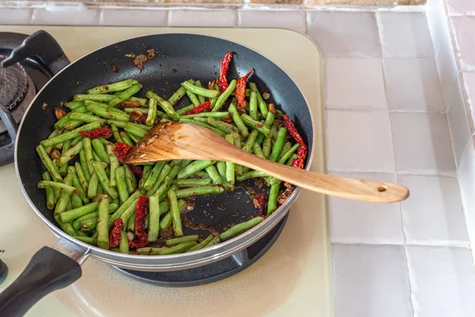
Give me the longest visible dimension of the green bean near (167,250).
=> About 5.7cm
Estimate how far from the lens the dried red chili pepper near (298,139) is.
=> About 76.5cm
